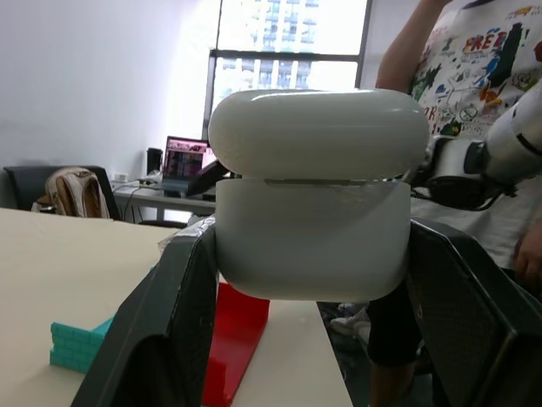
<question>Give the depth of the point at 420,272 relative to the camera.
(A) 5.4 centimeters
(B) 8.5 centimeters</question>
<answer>B</answer>
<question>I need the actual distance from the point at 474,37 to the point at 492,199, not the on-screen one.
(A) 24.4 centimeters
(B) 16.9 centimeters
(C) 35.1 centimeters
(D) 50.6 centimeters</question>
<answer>D</answer>
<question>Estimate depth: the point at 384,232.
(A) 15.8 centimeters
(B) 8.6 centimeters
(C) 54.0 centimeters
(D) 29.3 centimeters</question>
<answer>B</answer>
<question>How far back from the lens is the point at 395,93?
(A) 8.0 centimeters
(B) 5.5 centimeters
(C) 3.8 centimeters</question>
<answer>A</answer>
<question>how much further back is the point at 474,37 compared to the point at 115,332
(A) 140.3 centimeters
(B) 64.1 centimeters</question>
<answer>B</answer>
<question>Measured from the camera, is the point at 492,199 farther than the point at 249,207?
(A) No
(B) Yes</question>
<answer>B</answer>
